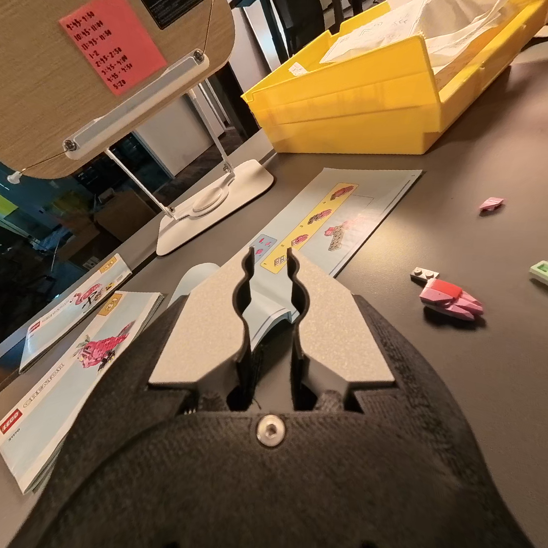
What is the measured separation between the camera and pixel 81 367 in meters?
0.271

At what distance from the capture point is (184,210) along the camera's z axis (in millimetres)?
430

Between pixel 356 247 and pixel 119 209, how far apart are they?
9.326ft

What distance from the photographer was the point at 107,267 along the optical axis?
438mm

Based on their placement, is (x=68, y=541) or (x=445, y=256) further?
(x=445, y=256)

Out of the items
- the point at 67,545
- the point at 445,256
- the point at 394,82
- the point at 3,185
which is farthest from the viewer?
the point at 3,185

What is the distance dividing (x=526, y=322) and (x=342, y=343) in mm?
122

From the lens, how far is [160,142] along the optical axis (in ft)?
11.015

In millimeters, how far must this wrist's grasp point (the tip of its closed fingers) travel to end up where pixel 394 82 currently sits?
197

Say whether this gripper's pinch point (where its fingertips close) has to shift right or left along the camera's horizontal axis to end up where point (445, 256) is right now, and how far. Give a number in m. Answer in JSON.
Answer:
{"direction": "right", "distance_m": 0.123}

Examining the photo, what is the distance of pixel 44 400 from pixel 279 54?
2.547m

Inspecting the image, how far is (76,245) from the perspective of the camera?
94.11 inches

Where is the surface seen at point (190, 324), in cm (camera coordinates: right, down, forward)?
(-3.0, 1.8, 8.1)

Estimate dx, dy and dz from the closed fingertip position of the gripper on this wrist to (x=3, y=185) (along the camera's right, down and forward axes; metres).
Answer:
(-4.828, -1.567, 3.952)

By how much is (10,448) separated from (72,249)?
9.395 ft

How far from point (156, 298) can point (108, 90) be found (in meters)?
0.264

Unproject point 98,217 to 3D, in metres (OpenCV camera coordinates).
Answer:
(-1.766, -0.564, 2.311)

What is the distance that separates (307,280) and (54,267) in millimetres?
4563

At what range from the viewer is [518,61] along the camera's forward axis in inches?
10.84

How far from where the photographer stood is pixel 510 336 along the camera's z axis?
122 millimetres

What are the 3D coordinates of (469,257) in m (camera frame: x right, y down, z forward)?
(0.134, -0.012, 0.157)

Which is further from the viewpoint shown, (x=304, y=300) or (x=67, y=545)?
(x=304, y=300)

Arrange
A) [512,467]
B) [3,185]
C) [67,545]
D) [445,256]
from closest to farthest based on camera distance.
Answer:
[67,545], [512,467], [445,256], [3,185]

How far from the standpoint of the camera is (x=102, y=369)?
9.88 inches

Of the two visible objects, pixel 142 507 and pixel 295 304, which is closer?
pixel 142 507

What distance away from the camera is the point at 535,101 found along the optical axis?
8.72 inches

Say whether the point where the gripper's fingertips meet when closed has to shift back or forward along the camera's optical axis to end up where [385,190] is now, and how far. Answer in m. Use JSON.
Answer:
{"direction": "forward", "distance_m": 0.082}
